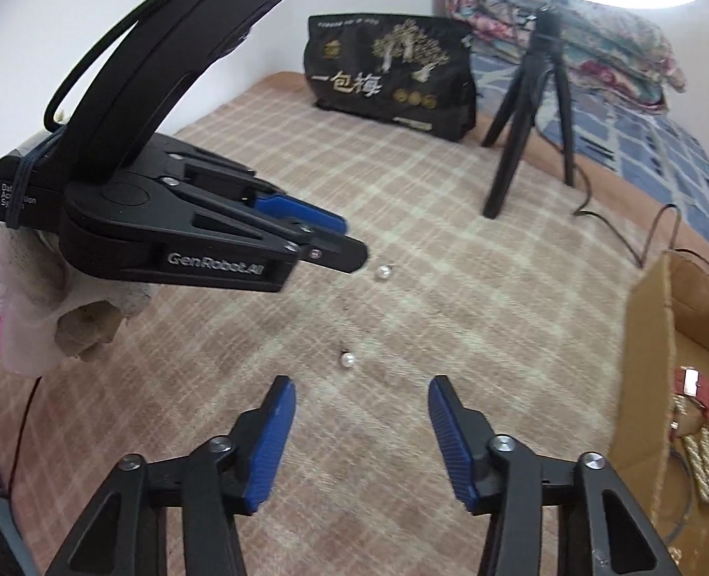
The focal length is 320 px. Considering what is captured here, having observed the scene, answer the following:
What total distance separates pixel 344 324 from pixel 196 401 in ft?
0.349

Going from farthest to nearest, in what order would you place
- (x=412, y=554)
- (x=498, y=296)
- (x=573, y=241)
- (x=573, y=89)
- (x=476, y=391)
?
(x=573, y=89) → (x=573, y=241) → (x=498, y=296) → (x=476, y=391) → (x=412, y=554)

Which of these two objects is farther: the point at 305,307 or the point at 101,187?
the point at 305,307

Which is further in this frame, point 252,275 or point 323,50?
point 323,50

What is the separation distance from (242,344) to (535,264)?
0.217 meters

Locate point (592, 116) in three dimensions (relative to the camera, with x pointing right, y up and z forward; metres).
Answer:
(0.505, 0.376, 0.467)

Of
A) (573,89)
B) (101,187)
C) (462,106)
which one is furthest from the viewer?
(573,89)

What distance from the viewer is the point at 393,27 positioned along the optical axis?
0.889ft

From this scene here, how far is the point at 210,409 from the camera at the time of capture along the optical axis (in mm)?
168

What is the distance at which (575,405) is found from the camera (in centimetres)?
14.9

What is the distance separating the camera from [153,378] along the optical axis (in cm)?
18.1

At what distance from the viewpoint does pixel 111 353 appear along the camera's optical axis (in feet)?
0.636

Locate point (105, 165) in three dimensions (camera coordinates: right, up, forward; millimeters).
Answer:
(-72, 36, 66)

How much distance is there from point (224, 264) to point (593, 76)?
102.3 cm

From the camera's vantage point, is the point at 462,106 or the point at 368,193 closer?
the point at 368,193

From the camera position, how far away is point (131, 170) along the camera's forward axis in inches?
3.39

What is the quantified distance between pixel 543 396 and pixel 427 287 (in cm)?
10.4

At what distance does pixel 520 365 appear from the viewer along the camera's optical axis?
0.559 ft

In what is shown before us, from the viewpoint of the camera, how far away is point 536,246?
0.226 metres

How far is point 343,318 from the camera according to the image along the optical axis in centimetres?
20.0

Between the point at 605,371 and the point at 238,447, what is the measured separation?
0.709ft

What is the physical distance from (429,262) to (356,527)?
0.175 meters

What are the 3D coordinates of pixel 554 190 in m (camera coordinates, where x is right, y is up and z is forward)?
(0.204, 0.103, 0.270)
